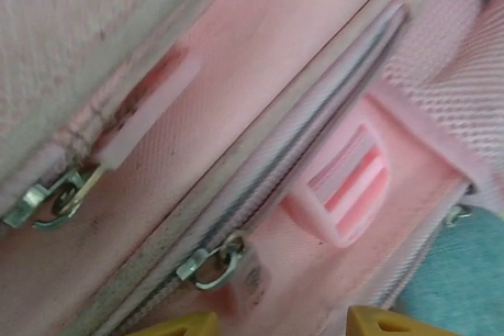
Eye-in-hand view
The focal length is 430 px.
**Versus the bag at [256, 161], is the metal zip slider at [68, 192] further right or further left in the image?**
left

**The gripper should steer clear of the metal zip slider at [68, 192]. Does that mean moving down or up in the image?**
down

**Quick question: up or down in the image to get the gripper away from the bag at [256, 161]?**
down

